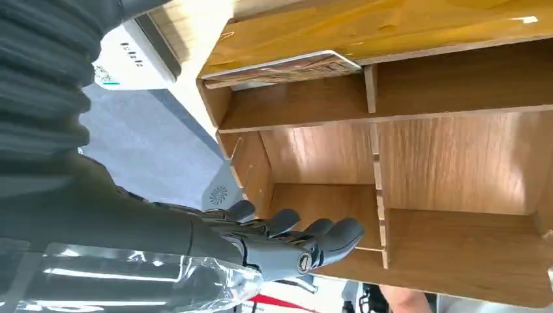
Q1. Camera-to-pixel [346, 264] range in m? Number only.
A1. 0.22

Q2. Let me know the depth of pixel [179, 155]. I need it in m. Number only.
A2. 2.26

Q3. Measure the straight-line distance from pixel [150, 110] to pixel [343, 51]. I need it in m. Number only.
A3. 1.86

